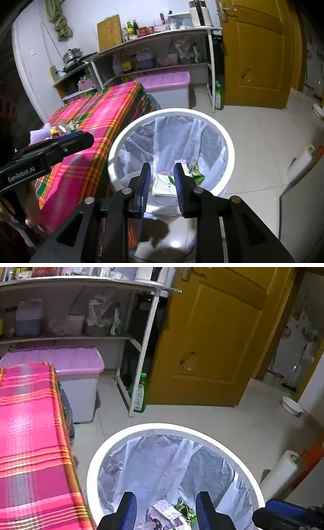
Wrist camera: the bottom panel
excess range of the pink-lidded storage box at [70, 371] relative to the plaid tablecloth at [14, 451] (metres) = 0.636
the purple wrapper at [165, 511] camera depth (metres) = 0.308
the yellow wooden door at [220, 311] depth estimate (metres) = 1.139
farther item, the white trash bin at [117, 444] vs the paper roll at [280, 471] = paper roll
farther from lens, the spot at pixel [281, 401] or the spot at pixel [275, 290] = spot at pixel [281, 401]
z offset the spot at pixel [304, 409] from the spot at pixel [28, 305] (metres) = 1.232
